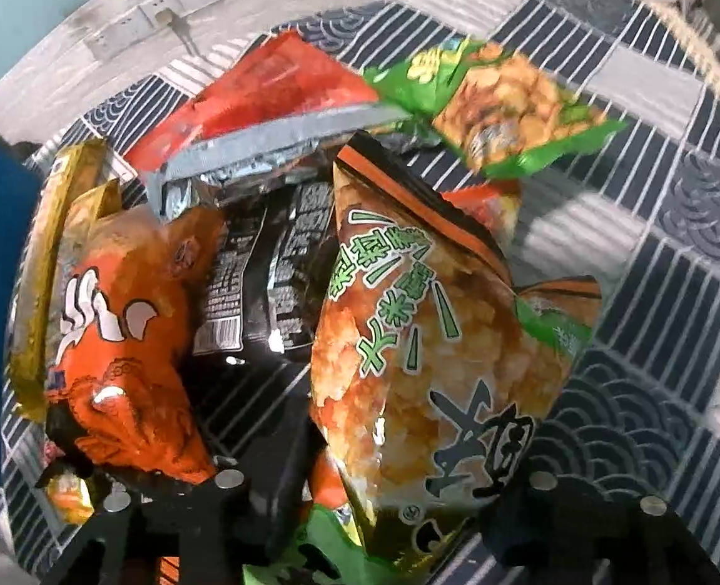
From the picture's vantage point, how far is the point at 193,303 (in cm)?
16.7

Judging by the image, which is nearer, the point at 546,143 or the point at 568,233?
the point at 546,143

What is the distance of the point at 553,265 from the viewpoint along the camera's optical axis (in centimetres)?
16.7

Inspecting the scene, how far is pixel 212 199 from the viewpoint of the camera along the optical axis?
0.522 feet

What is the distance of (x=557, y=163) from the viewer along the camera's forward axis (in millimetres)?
185

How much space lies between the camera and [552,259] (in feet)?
0.553

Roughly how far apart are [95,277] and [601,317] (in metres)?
0.219

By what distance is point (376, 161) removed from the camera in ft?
0.348

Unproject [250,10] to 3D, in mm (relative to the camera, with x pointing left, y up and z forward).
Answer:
(236, 584, 620)

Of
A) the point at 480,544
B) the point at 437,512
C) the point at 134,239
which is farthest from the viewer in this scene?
the point at 134,239

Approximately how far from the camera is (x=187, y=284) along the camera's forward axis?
0.165m

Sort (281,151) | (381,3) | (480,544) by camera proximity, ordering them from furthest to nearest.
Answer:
(381,3), (281,151), (480,544)

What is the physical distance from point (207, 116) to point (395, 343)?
0.606 ft

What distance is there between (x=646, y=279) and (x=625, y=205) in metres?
0.043

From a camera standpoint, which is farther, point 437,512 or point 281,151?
point 281,151

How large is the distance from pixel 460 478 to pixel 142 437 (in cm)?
11.0

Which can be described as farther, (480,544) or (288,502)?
(480,544)

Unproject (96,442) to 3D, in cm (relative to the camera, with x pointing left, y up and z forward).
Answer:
(10.6, -5.7, 11.9)

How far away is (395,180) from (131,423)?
120 mm

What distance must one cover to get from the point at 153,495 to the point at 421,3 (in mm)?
338

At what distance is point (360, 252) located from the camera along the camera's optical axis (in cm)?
8.7

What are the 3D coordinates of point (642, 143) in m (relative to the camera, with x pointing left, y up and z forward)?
(-0.164, 0.092, 0.172)

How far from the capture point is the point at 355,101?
203 millimetres
